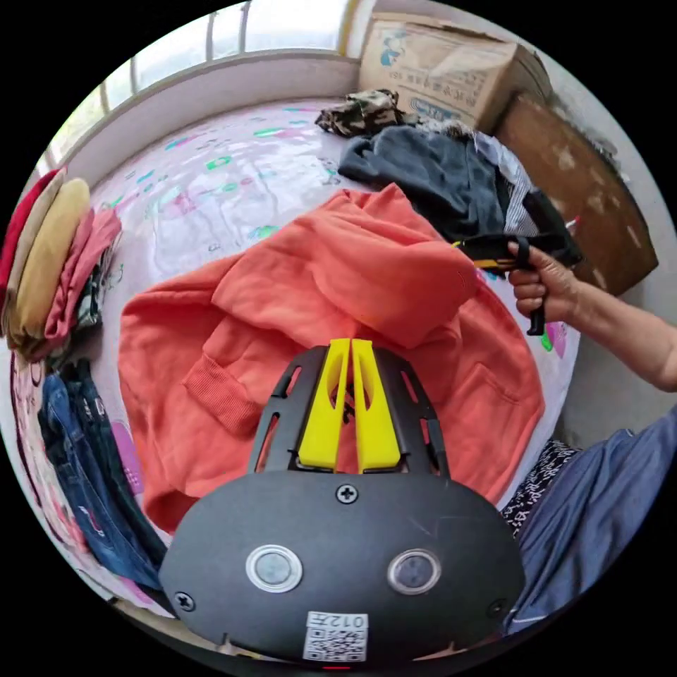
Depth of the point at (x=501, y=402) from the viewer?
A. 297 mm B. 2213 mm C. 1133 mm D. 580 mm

A

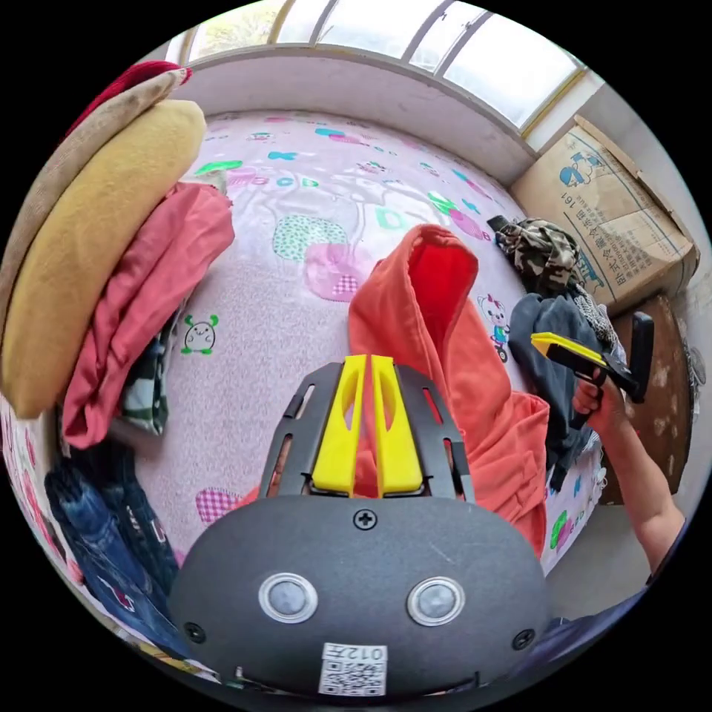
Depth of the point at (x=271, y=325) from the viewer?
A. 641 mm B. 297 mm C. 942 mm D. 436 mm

B

